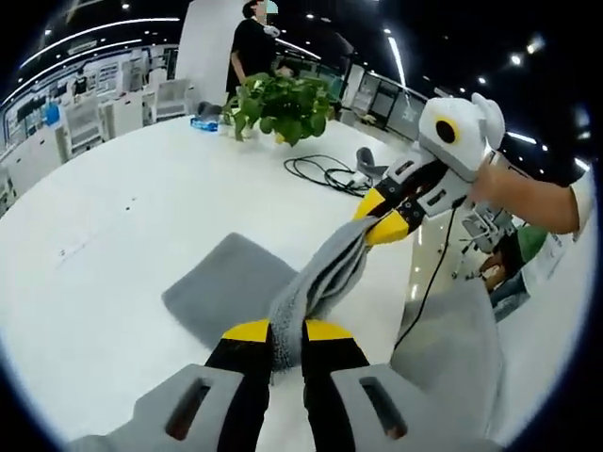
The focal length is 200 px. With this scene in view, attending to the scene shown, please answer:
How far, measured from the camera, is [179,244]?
31.5 cm

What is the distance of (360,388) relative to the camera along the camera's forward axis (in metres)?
0.045

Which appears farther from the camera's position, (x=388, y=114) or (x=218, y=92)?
(x=388, y=114)

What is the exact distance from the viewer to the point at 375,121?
5.293m

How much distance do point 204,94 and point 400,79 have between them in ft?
17.638

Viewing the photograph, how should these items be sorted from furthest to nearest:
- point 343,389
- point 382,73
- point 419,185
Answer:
point 382,73 > point 419,185 > point 343,389

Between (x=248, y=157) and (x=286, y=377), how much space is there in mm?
605

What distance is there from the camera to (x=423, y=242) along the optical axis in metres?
2.169

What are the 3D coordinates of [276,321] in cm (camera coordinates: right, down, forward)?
(-1.0, 4.9, 9.8)

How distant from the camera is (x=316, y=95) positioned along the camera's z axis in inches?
21.58

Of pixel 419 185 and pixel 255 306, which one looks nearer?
pixel 419 185

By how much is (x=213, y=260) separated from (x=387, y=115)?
6657mm

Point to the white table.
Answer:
(104,235)

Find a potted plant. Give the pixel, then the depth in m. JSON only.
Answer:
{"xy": [278, 99], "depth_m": 0.519}

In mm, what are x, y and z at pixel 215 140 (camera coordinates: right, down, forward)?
(-305, -336, 660)

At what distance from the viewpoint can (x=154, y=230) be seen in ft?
1.038

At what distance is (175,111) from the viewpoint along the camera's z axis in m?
1.893

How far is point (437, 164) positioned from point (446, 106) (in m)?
0.073

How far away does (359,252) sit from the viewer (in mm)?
157

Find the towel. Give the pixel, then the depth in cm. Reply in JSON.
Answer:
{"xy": [247, 287], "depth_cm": 29.1}
